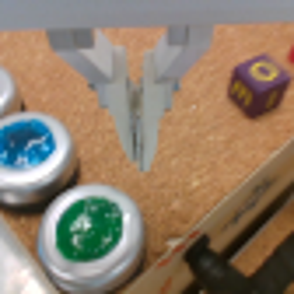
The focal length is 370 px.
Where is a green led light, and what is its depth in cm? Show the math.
Position in the image: (92, 229)
Endpoints: (57, 229), (120, 229)
Apparent size = 120 - 57 = 63 px
Actual size ≈ 3.8 cm
Distance from the camera = focal length × actual size / apparent size = 370 × 3.8 / 63 = 22.3 cm
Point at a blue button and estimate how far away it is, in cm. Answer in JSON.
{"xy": [22, 145], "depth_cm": 26.1}
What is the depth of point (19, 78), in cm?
36.3
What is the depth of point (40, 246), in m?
0.23
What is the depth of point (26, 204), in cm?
26.6
